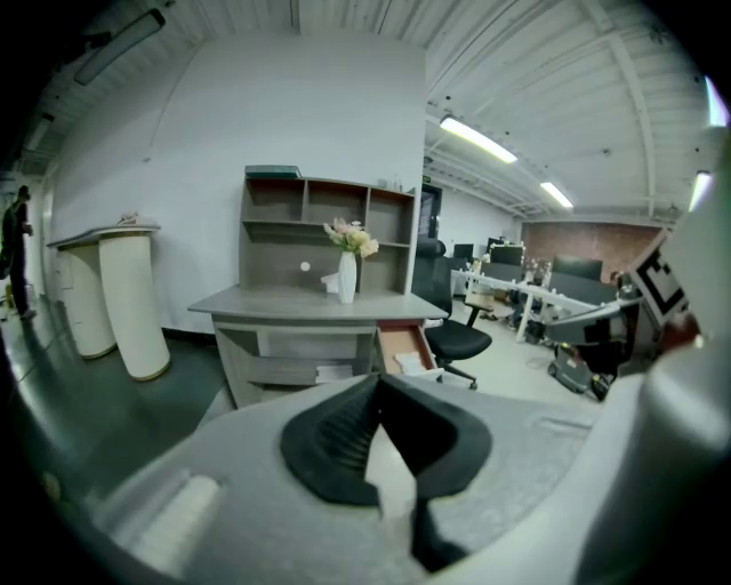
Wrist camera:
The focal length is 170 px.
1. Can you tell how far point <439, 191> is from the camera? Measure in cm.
It's about 341.8 cm away.
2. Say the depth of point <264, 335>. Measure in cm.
Roughly 92.0 cm from the viewpoint.
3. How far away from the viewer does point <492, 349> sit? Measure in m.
It's 1.763 m away.
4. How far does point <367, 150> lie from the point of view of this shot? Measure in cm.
Estimated at 83.8 cm.
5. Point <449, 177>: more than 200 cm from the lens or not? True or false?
True.
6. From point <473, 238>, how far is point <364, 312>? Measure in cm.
About 426.0 cm apart.
